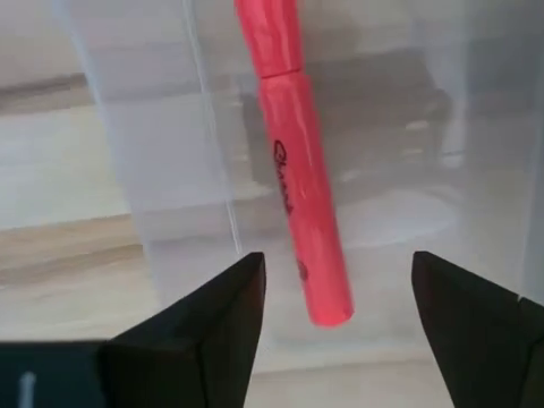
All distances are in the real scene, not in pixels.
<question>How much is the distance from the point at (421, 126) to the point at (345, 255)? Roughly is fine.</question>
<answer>About 59 millimeters</answer>
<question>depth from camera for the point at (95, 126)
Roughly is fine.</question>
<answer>About 136 millimeters</answer>
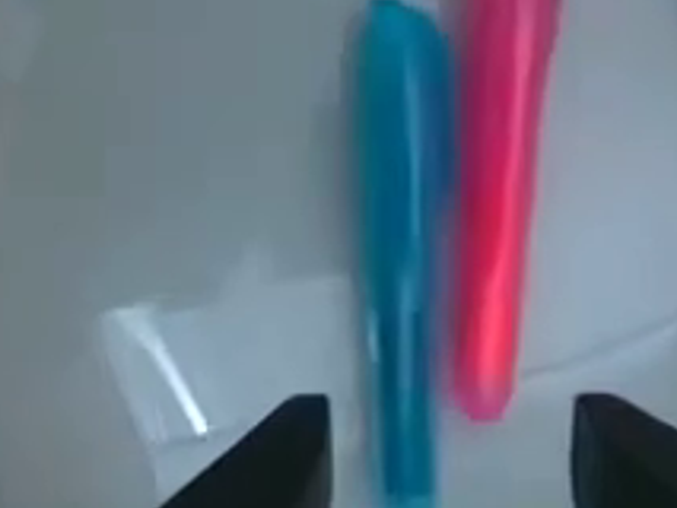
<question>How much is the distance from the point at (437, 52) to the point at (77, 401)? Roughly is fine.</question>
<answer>About 74 millimeters</answer>
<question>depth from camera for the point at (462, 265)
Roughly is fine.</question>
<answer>About 158 millimeters</answer>
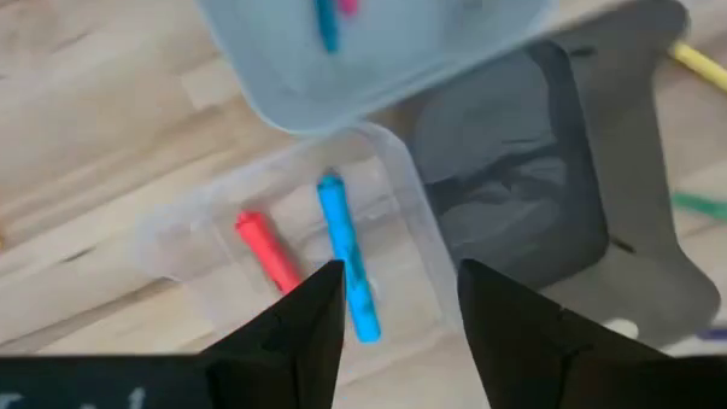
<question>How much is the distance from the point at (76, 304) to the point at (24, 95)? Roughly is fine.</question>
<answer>About 133 millimeters</answer>
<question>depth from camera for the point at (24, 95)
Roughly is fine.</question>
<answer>About 220 millimeters</answer>
